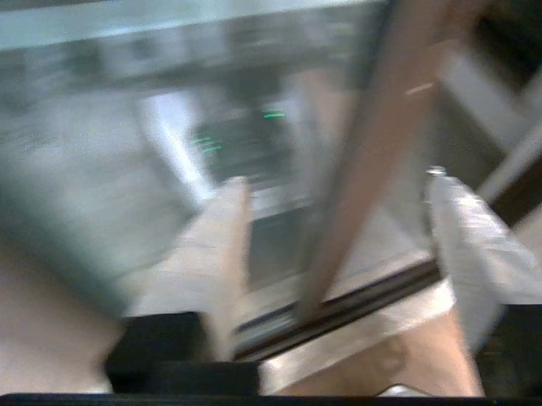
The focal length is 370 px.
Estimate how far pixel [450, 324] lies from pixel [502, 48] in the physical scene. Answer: 99.6cm
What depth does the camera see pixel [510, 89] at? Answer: 126.0cm
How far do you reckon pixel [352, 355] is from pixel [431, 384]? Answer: 25.3cm
